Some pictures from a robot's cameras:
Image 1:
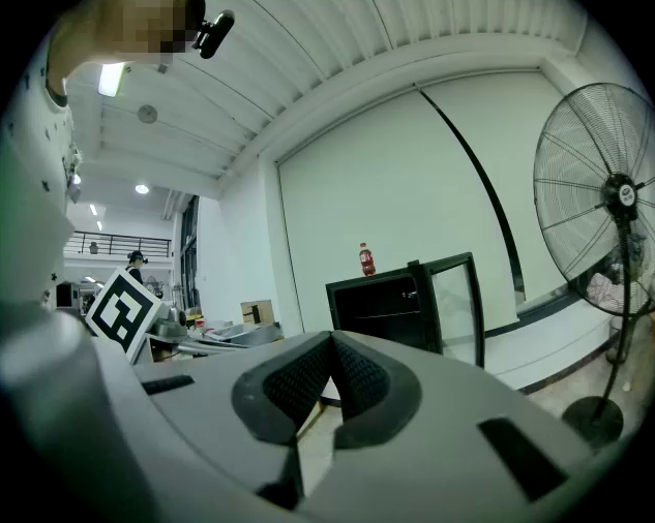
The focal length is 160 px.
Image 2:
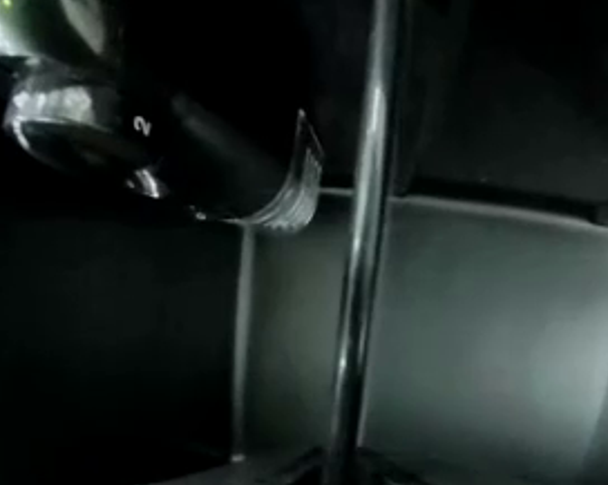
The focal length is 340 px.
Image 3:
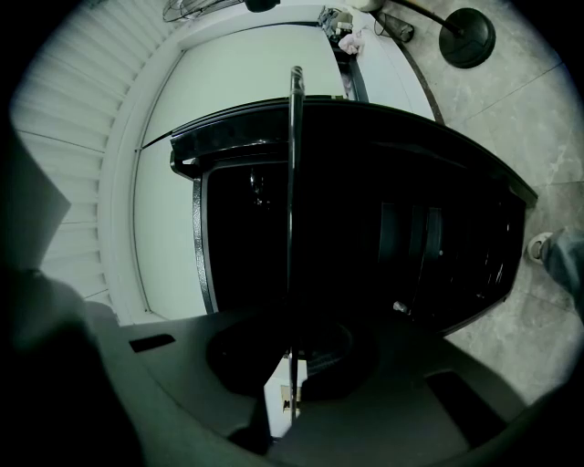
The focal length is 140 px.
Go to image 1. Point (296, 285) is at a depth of 1.47 m.
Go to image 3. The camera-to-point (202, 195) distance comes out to 0.20 m.
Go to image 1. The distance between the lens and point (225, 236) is 1.95 m.
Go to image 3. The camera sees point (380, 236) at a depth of 0.46 m.
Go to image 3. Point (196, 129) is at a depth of 0.13 m.
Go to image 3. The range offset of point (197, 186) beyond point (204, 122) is 0.07 m.
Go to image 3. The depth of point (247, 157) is 0.18 m.
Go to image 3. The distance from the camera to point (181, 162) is 0.16 m.
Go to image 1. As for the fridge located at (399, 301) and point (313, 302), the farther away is point (313, 302).
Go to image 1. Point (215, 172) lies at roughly 1.97 m from the camera.
